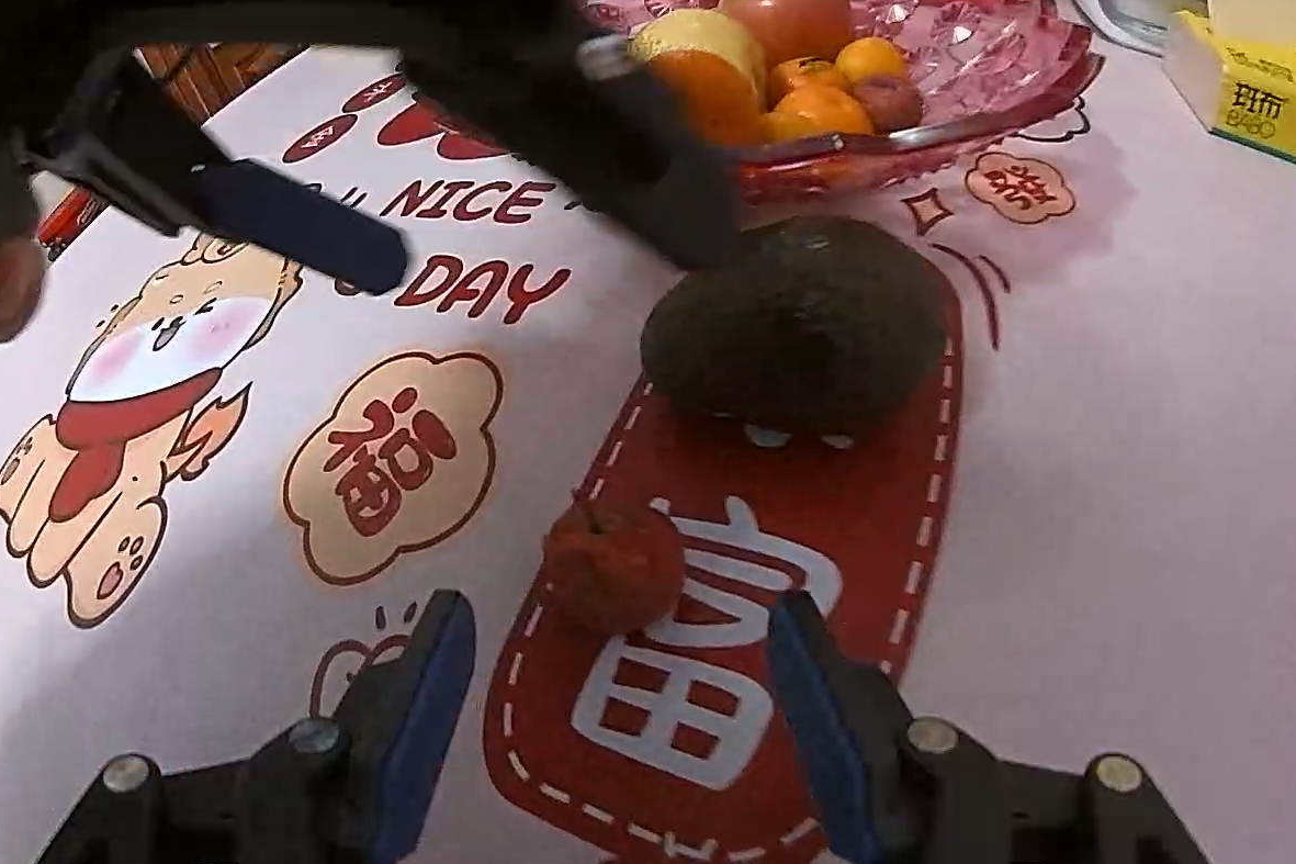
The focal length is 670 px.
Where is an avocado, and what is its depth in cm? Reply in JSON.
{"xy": [815, 330], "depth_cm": 14.3}
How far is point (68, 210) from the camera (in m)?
1.011
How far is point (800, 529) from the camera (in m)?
0.164
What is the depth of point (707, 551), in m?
0.165
